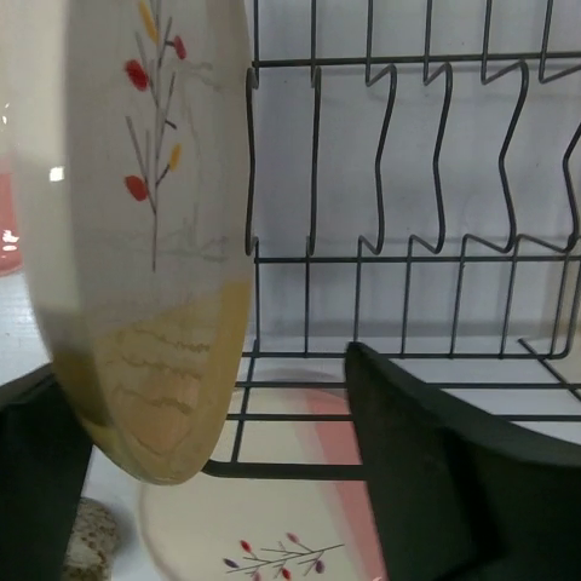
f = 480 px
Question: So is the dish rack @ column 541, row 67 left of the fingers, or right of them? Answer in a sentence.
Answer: In this image, the dish rack sits on the gripper's right.

